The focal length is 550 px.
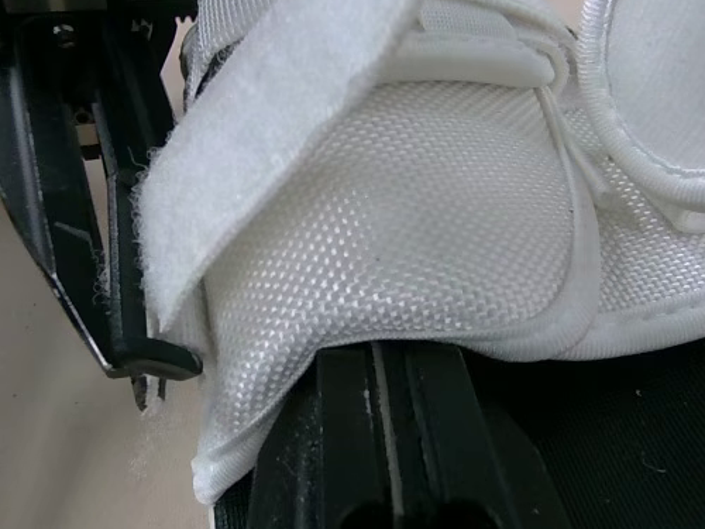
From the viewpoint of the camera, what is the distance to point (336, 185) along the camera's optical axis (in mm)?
73

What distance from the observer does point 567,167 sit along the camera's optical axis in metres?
0.094

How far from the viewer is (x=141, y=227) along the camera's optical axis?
7.5 cm

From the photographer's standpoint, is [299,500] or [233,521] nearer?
[299,500]

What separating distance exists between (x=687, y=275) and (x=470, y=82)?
0.151ft

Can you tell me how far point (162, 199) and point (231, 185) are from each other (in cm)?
1.4

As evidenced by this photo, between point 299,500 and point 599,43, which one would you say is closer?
point 299,500

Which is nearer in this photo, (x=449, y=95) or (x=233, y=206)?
(x=233, y=206)

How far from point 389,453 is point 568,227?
0.157 ft

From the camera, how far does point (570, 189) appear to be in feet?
0.298

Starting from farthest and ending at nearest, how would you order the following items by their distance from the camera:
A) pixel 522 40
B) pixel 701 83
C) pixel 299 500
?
pixel 522 40 > pixel 701 83 > pixel 299 500

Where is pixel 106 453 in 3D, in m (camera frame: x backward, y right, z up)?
(-0.112, -0.051, -0.039)

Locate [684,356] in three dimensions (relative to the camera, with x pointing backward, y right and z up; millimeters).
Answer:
(-92, 54, -15)

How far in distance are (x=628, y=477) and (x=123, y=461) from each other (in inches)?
3.68

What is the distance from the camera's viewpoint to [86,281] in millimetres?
74

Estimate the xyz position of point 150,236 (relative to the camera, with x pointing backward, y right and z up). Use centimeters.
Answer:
(-7.3, -2.7, 0.4)

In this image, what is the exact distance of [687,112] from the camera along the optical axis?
0.261 feet

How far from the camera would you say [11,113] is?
9.2cm

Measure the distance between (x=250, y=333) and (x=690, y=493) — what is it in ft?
0.220

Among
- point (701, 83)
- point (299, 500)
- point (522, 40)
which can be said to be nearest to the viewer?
point (299, 500)

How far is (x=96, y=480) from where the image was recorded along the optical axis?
0.354 feet

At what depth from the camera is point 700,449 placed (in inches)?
3.28

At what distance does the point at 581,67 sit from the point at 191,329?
0.075m
